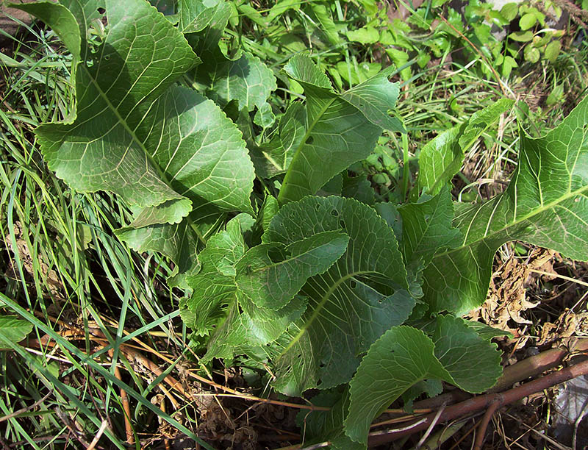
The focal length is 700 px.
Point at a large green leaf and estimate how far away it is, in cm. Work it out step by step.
Pixel: (339, 293)
Edges: (324, 387), (353, 201)
Size in the image = √((353 − 324)² + (387 − 201)²) = 188 px
True size ≈ 18.0 cm
Depth = focal length × true size / size in the image = 700 × 18.0 / 188 = 67.0 cm
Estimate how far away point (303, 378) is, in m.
0.690
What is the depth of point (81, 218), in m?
0.768
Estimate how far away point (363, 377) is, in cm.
61.4
